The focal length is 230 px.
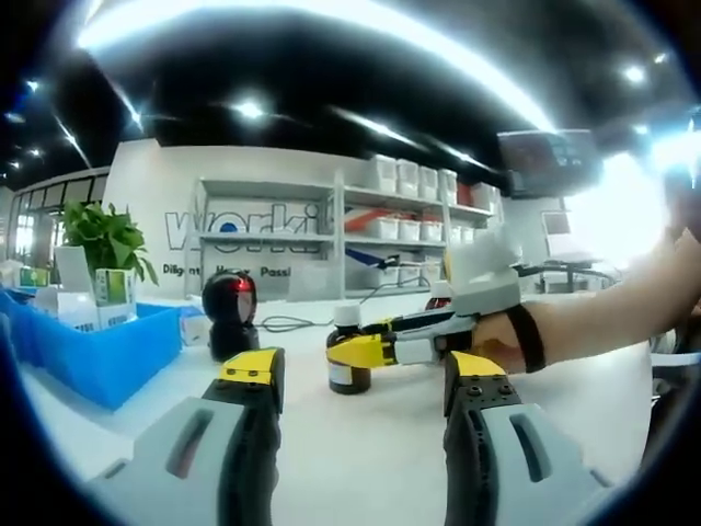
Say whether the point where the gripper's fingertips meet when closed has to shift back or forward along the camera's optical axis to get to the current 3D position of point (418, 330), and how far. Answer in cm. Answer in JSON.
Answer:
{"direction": "forward", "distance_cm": 6.3}

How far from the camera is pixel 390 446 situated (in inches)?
4.97

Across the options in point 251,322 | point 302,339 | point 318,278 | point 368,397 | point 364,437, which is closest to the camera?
point 364,437

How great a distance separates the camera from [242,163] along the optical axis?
1.58 meters

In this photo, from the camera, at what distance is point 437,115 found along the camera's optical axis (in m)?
2.03

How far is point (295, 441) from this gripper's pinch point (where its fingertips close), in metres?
0.10

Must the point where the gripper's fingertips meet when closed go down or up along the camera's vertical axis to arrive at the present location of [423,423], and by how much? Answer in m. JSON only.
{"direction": "down", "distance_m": 0.087}

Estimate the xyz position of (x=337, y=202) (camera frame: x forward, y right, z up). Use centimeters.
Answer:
(146.4, -12.3, 36.2)

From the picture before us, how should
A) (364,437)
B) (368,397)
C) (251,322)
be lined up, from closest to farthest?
(364,437)
(368,397)
(251,322)

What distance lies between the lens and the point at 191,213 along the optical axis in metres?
1.17

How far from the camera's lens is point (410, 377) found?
254mm

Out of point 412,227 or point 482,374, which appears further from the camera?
point 412,227

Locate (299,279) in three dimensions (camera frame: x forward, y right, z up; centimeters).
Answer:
(129.4, -32.7, -12.2)

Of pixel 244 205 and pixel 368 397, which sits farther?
pixel 244 205

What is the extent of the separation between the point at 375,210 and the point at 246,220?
0.99 metres

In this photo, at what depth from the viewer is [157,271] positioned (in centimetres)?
132.8

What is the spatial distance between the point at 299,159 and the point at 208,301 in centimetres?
175.4

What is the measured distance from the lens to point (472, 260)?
18.3cm

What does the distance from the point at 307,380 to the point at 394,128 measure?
245.9 cm

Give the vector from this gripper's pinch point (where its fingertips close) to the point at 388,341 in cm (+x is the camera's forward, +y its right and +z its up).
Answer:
(6.3, 2.9, -2.0)

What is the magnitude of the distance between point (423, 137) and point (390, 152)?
0.47 m

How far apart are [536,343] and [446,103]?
2.47 meters

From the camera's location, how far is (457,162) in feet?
8.17

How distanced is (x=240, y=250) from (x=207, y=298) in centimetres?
132.8

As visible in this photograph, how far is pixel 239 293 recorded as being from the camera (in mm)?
292

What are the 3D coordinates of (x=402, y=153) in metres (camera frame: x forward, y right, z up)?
(2.284, 0.489, 1.120)

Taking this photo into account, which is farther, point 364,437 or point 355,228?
point 355,228
